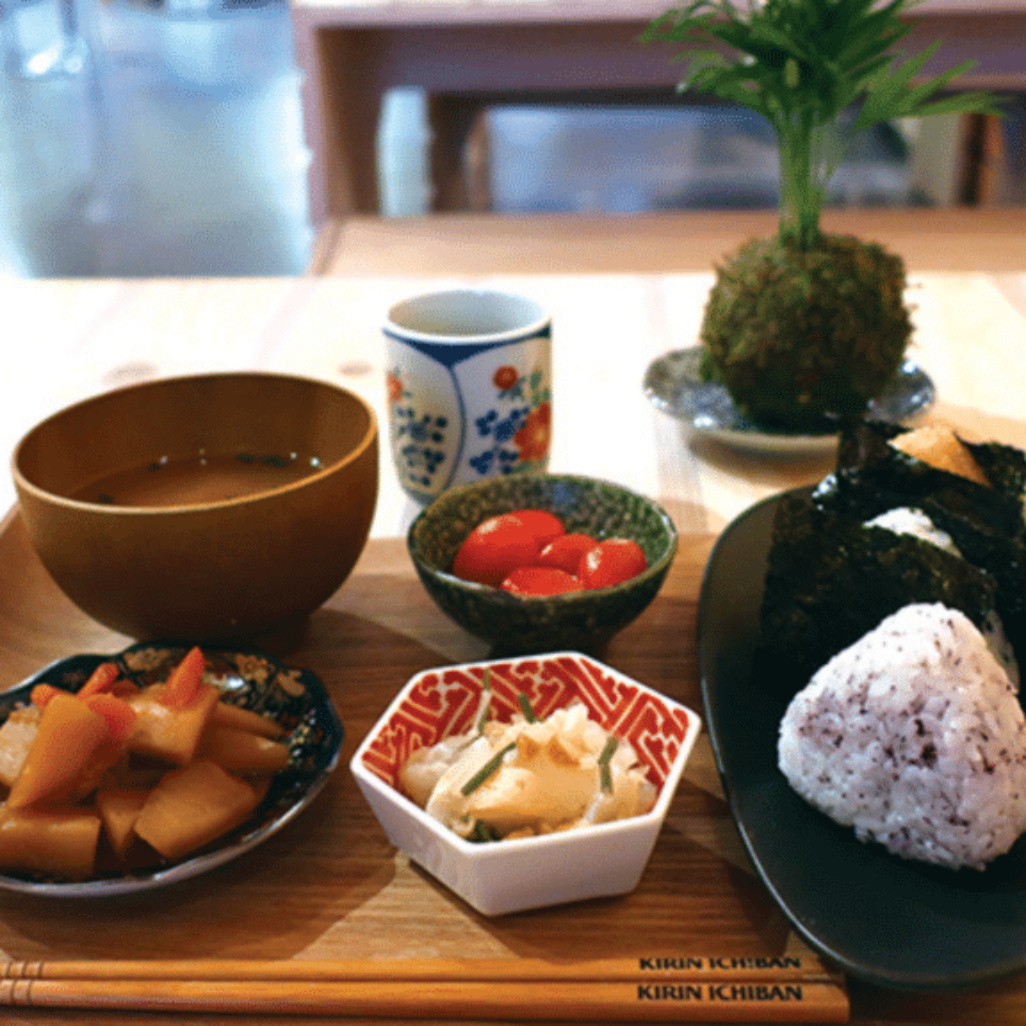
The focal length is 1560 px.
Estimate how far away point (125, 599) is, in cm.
46.1
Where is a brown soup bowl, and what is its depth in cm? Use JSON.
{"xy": [202, 504], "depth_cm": 45.3}
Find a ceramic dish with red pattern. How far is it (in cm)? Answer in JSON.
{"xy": [515, 704], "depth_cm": 43.5}
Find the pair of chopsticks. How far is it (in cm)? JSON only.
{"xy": [371, 985], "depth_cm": 36.6}
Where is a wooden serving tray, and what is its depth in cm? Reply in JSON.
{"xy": [351, 896], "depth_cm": 39.9}
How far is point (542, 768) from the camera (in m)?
0.40
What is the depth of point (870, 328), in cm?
62.6
